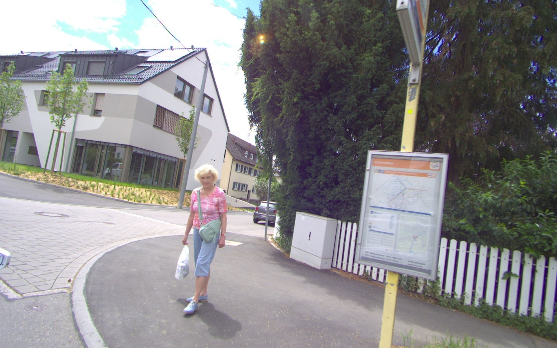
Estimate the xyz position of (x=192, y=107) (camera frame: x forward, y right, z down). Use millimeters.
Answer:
(25882, -7918, -6454)

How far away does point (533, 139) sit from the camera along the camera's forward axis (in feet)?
22.2

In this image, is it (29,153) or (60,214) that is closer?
(60,214)

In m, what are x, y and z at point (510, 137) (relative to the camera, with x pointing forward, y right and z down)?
(7.77, 6.26, -1.16)

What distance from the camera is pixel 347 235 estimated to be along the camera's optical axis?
7.04m

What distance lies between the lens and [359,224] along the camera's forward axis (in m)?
6.06

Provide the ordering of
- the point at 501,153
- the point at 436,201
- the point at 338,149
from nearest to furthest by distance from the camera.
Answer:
the point at 436,201 → the point at 338,149 → the point at 501,153

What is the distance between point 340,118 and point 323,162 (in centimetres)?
120

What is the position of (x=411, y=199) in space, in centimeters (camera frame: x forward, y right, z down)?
(220, 101, 13)

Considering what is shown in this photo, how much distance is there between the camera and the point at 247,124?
838 centimetres

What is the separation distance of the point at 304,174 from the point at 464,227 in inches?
153

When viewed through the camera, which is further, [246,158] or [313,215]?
[246,158]

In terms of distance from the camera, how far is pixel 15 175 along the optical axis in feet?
48.6

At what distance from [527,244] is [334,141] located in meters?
3.80

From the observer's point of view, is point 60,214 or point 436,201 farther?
point 60,214

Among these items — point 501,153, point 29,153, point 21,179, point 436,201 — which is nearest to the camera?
point 436,201

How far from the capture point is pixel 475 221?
5.11 m

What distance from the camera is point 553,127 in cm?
650

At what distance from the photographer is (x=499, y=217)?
5591 mm

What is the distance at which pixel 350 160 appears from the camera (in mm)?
6081

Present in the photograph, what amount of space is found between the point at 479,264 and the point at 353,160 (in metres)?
2.92

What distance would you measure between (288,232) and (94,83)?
70.4 ft

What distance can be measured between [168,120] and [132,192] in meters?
9.21
